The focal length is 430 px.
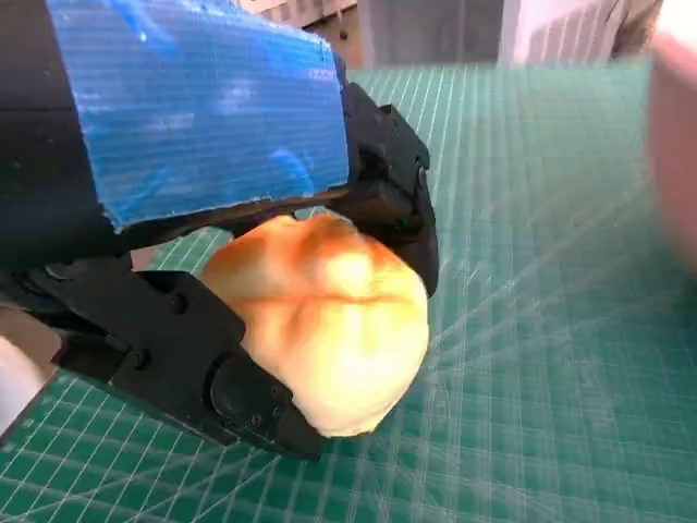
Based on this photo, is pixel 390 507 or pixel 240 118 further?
pixel 390 507

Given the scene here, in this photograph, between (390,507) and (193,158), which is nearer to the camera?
(193,158)

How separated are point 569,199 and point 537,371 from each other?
114 millimetres

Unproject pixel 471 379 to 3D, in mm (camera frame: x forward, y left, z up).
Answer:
(156, -45, -42)

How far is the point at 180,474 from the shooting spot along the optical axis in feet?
0.465

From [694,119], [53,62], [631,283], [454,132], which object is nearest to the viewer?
[53,62]

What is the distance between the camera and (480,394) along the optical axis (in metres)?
0.151

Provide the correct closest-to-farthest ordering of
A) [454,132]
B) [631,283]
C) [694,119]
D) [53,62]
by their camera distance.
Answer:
[53,62] → [694,119] → [631,283] → [454,132]

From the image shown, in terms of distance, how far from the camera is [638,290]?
0.581ft

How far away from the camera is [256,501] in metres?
0.133

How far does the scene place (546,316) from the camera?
173 mm

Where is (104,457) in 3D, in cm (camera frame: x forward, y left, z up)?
(14.9, 8.6, -6.8)

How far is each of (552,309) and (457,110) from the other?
0.649 ft

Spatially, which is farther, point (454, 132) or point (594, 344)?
point (454, 132)

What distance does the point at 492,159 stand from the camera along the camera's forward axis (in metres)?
0.265

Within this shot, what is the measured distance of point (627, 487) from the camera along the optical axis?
124 millimetres

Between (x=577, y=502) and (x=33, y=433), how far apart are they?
0.189 meters

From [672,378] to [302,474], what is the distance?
131 mm

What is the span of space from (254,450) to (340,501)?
34 millimetres

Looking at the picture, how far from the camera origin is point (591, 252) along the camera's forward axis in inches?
7.72

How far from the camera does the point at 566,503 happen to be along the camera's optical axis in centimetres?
12.3

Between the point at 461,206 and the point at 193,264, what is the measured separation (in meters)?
0.146

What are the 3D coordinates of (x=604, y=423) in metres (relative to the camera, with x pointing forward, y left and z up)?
(0.139, -0.085, -0.052)
